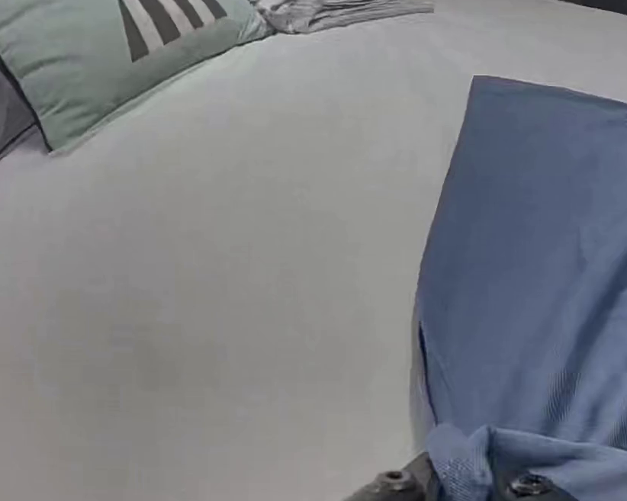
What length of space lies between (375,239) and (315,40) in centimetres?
46.7

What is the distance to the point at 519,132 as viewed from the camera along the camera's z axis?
31.8 cm

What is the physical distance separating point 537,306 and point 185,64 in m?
0.519

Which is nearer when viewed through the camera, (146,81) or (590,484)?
(590,484)

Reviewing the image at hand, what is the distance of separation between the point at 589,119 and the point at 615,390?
0.952 ft

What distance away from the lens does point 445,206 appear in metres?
0.256

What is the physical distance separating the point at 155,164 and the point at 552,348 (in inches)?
12.69

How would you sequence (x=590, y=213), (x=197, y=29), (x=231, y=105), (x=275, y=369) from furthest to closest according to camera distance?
1. (x=197, y=29)
2. (x=231, y=105)
3. (x=590, y=213)
4. (x=275, y=369)

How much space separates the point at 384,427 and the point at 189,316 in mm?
114

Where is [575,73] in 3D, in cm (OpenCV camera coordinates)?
(31.3, -23.6, 45.0)

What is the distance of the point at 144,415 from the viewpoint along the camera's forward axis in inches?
7.10

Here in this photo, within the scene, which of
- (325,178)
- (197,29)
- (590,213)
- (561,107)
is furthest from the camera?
(197,29)

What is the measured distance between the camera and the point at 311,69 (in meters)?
0.489

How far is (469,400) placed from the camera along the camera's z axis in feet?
0.521

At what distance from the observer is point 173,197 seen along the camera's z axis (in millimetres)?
307

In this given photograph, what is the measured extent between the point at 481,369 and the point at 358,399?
54mm

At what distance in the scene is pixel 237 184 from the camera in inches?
12.18

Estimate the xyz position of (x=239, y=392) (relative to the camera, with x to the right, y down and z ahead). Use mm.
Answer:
(-34, 59, 182)

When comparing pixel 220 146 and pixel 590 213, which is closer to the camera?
pixel 590 213

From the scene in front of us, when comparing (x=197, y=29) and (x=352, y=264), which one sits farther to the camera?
(x=197, y=29)

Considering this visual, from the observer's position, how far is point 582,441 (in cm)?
12.5

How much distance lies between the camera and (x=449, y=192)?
0.267 metres

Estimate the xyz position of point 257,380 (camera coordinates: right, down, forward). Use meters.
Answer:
(-0.026, 0.055, 0.185)
